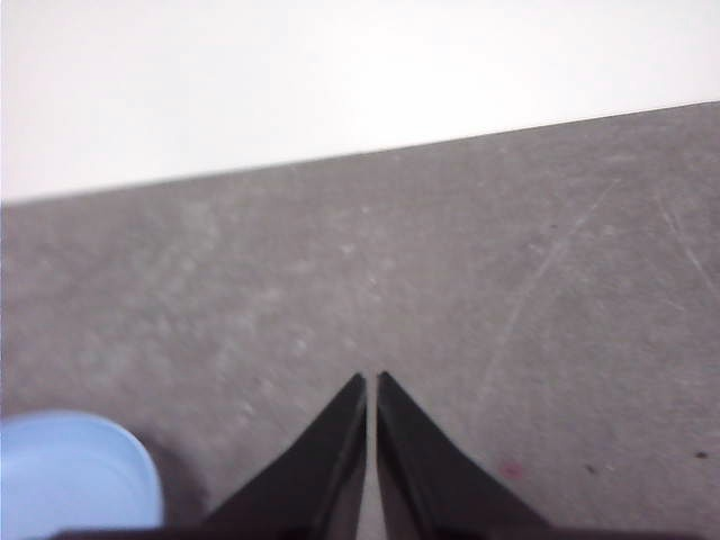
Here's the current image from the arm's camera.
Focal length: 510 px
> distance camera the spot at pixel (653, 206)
47 cm
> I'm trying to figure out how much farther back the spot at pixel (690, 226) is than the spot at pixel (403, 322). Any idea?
6 cm
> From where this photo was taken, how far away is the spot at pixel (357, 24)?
63 cm
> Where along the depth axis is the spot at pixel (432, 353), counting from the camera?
34 cm
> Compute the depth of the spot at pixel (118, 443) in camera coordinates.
28 cm
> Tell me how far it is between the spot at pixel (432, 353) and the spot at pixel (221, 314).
18 cm
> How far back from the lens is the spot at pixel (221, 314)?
41 cm
